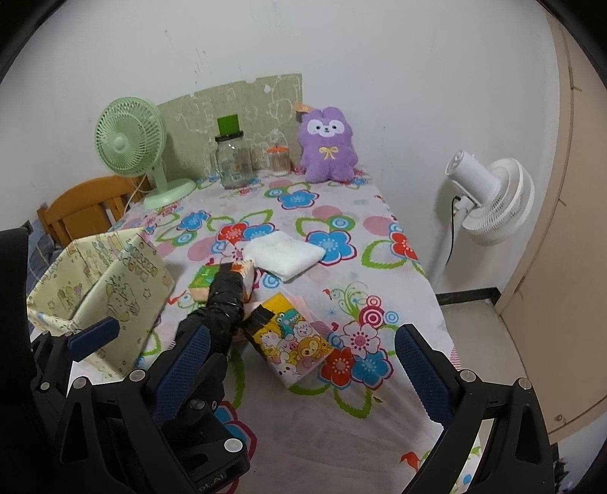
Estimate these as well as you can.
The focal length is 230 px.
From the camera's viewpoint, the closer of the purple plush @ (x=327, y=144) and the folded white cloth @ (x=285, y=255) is the folded white cloth.
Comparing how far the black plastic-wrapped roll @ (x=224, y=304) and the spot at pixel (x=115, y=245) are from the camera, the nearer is the black plastic-wrapped roll @ (x=224, y=304).
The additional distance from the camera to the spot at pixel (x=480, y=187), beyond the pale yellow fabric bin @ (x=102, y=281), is 12 in.
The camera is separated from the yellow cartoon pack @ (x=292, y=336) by 7 in.
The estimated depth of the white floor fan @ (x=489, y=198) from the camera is 18 in.
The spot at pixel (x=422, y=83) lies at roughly 18 in from the camera.
